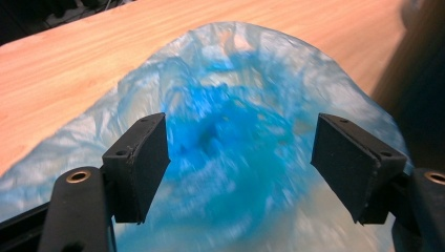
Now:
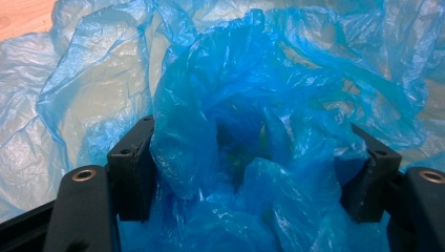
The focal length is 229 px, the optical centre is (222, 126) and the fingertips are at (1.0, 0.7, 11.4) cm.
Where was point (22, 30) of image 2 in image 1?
[103, 88]
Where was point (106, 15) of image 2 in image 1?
[146, 68]
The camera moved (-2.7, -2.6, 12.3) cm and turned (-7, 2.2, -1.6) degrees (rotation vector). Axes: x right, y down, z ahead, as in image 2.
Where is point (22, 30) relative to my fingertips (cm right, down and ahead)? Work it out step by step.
In image 1: (103, 88)
Lens distortion: small
Without the rotation = (103, 88) rotated by (7, -2.2, 1.6) degrees = (89, 54)
Parallax in x = 89 - 22 = 67 px
Pixels from centre = 89 - 222 = -133 px
Depth = (focal length · move right - pixels from centre · move ahead) / parallax = (229 · (-2.7) - (-133) · 12.3) / 67 = (-618.3 - (-1635.9)) / 67 = 1017.6 / 67 = 15.2 cm
Right of the camera = (x - centre x) · depth / focal length = (22 - 222) · 15.2 / 229 = -13.3 cm
Down from the camera = (y - centre y) · depth / focal length = (30 - 126) · 15.2 / 229 = -6.4 cm
Offset = (right, down, depth) - fingertips = (-13.3, -6.4, 15.2) - (1.0, 0.7, 11.4) = (-14.3, -7.1, 3.8) cm
Would the fingertips close on that exact spot? no
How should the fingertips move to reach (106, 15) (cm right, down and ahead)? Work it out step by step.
In image 1: (146, 68)
Lens distortion: small
Without the rotation = (146, 68) rotated by (7, -2.2, 1.6) degrees = (135, 34)
Parallax in x = 135 - 106 = 29 px
Pixels from centre = 135 - 222 = -87 px
Depth = (focal length · move right - pixels from centre · move ahead) / parallax = (229 · (-2.7) - (-87) · 12.3) / 29 = (-618.3 - (-1070.1)) / 29 = 451.8 / 29 = 15.6 cm
Right of the camera ≈ -8.0 cm
Down from the camera ≈ -7.7 cm
Offset = (right, down, depth) - fingertips = (-8.0, -7.7, 15.6) - (1.0, 0.7, 11.4) = (-9.0, -8.4, 4.2) cm
Would the fingertips close on that exact spot? no
